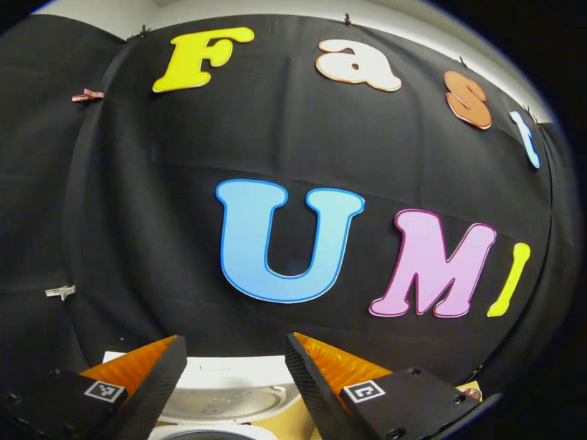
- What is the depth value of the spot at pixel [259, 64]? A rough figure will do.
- 483 mm
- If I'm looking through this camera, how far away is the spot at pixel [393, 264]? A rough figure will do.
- 507 mm
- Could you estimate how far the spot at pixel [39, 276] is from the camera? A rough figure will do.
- 316 mm
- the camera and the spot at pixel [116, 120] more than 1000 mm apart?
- Nope
